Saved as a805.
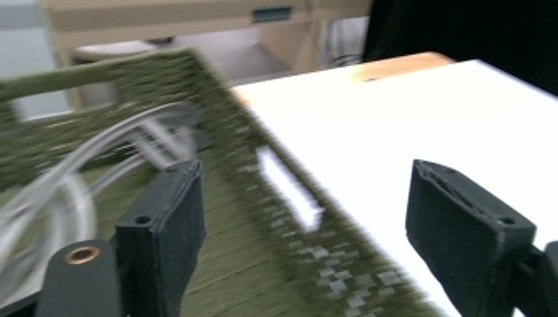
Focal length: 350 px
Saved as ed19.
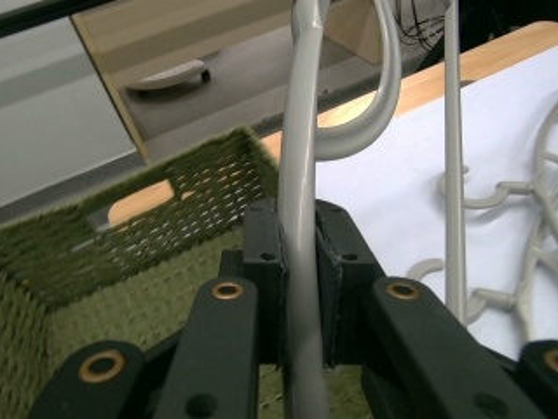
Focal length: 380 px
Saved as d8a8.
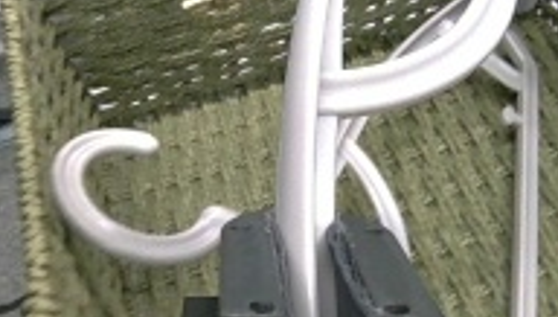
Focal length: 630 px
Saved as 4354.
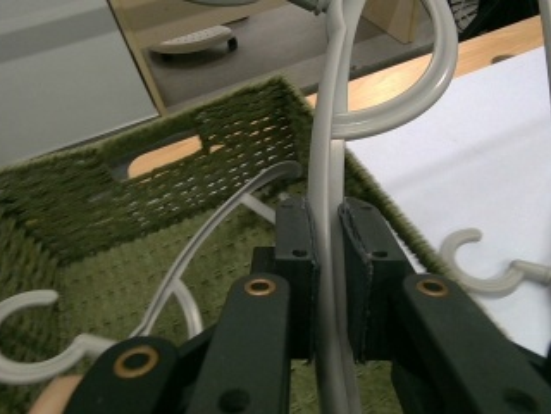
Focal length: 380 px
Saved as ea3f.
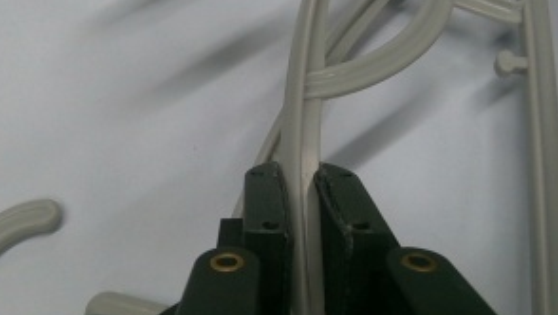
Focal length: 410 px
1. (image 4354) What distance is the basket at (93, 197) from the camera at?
Roughly 0.326 metres from the viewpoint.
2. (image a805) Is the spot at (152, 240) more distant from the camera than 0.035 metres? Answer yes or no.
Yes.
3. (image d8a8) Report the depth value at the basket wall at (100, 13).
The camera is 0.301 metres from the basket wall at (100, 13).
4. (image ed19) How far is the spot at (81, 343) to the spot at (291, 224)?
0.338 metres or so.
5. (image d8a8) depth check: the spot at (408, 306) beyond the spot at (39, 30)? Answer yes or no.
No.
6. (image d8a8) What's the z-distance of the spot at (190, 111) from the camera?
It's 0.345 metres away.
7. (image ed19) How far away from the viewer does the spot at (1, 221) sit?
Depth: 1.306 metres.
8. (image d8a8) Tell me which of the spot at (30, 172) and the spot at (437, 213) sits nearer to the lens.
Closer: the spot at (30, 172)
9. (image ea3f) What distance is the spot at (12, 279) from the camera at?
It's 0.129 metres away.
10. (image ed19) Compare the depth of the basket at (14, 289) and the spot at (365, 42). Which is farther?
The spot at (365, 42), by depth.
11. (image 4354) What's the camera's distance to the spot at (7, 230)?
The camera is 0.294 metres from the spot at (7, 230).
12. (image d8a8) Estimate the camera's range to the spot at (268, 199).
About 0.302 metres.
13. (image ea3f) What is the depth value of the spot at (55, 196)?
0.143 metres from the camera.
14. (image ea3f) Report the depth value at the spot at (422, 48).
I'd estimate 0.122 metres.
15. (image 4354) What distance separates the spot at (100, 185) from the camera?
About 0.322 metres from the camera.
